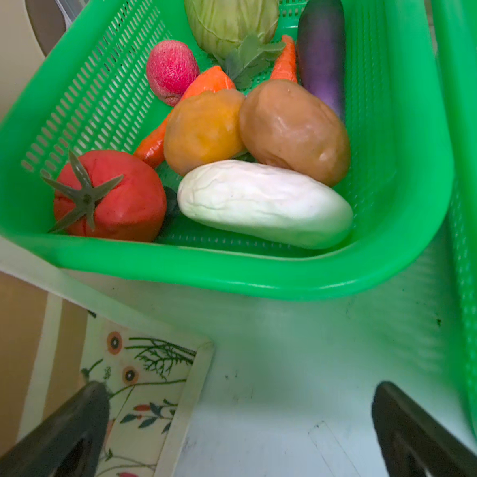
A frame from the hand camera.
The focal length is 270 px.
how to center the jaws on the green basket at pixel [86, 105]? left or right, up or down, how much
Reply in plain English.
The in-plane displacement between the gripper axis and the green basket at pixel [86, 105] amounts to 12.9 centimeters to the left and 8.2 centimeters up.
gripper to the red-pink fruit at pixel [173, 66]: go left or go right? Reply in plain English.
Horizontally, the red-pink fruit at pixel [173, 66] is offset from the gripper to the left.
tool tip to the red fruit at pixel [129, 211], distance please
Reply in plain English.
The distance separating the red fruit at pixel [129, 211] from the fingertips is 13.2 centimeters.
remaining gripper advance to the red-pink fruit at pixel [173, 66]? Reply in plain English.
Measured along the approach axis, the fingertips are short of the red-pink fruit at pixel [173, 66] by 25.1 centimeters.
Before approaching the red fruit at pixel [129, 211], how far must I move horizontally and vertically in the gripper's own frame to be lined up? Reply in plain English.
To line the gripper up with the red fruit at pixel [129, 211] in its own frame, it should move 7.1 centimeters to the left and 2.5 centimeters up.
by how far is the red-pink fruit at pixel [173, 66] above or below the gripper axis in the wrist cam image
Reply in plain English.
The up/down move of the end effector in its own frame that lines it up with the red-pink fruit at pixel [173, 66] is 11.4 centimeters up.
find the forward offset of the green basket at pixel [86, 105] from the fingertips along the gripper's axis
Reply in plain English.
Ignoring sideways offset, the green basket at pixel [86, 105] is ahead of the fingertips along the gripper's pointing direction by 19.5 centimeters.
